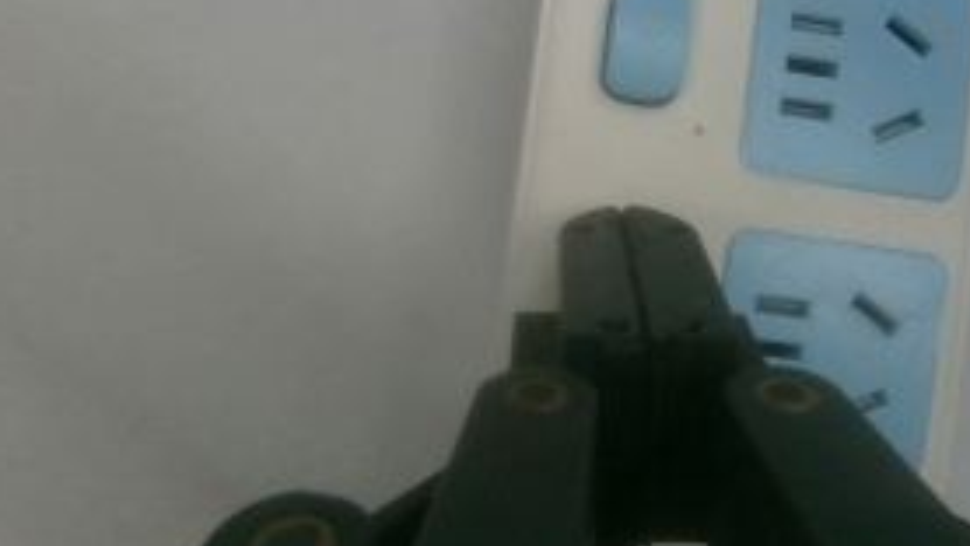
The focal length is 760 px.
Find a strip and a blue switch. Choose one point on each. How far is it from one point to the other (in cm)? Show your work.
Strip: at (565, 64), depth ≈ 11.0 cm
Blue switch: at (642, 40), depth ≈ 10.9 cm
Difference across the image ≈ 1.2 cm
Depth difference = 11.0 - 10.9 = 0.1 cm
Straight-line distance = √(difference across the image² + depth difference²) = √(1.2² + 0.1²) = 1.2 cm
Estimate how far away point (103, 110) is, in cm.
13.2
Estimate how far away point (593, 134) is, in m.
0.11
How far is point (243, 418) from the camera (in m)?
0.13
